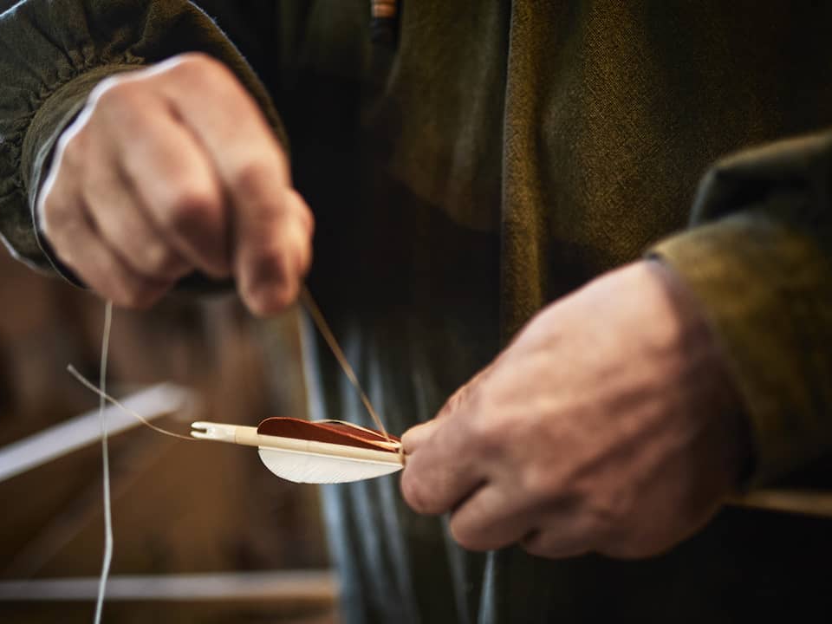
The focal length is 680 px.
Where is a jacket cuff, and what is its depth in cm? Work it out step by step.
Pixel: (778, 336)
Edge pixels: (725, 219), (829, 452)
Span in pixels = √((829 − 725)² + (452 − 219)²) = 255 px
True span ≈ 9.5 cm
Depth = focal length × true span ÷ span in pixels = 680 × 9.5 ÷ 255 = 25.3 cm
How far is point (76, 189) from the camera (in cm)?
29.3
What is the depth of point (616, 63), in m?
0.368
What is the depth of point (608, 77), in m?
0.369
